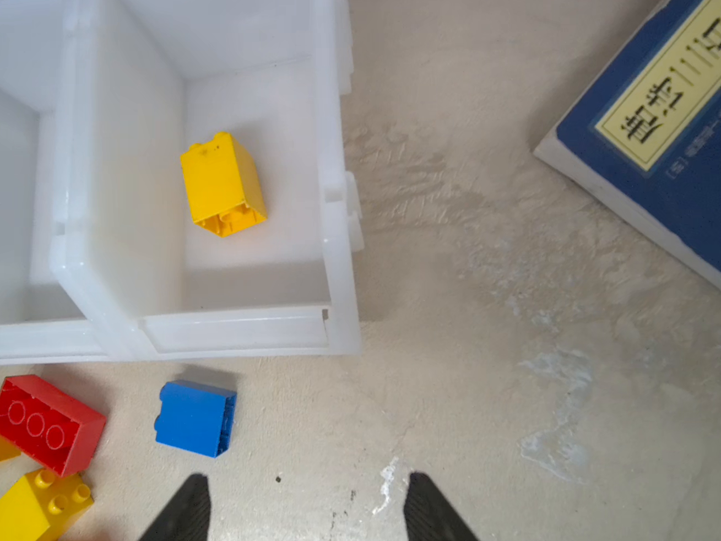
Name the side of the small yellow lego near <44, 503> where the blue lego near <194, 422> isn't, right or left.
left

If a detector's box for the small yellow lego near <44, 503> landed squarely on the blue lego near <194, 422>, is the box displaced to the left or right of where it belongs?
right

